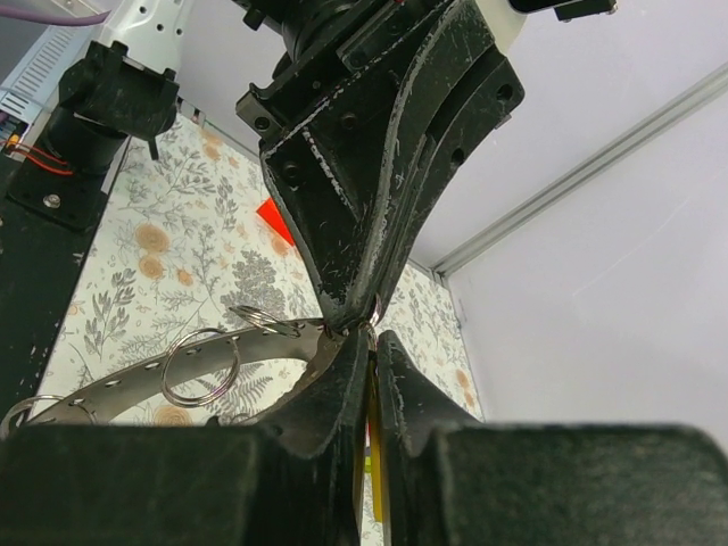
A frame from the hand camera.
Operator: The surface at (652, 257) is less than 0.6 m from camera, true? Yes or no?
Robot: no
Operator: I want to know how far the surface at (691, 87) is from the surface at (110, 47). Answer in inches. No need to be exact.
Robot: 37 in
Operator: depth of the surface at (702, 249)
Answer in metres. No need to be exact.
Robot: 0.77 m
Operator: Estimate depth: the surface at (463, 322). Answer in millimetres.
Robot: 1064 mm
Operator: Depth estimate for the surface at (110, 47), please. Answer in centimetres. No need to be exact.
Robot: 43 cm
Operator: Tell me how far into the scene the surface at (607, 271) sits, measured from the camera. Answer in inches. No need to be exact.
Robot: 34 in
